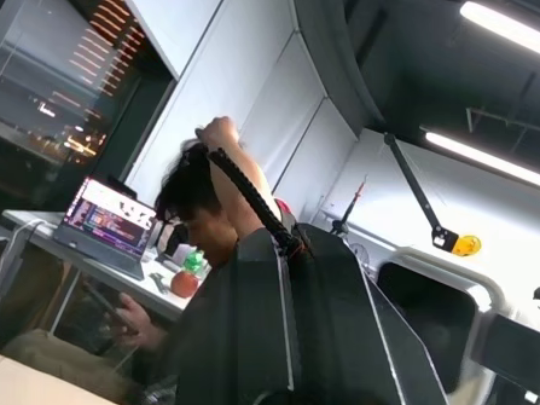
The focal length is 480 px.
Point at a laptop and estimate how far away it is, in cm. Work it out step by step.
Location: (111, 225)
Endpoints: (69, 205), (147, 244)
Apparent size = √((147 − 69)² + (244 − 205)²) = 87 px
Real size ≈ 28.0 cm
Depth = focal length × real size / apparent size = 480 × 28.0 / 87 = 154.5 cm
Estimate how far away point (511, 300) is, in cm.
15.8
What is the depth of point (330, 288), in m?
0.073
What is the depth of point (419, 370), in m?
0.064
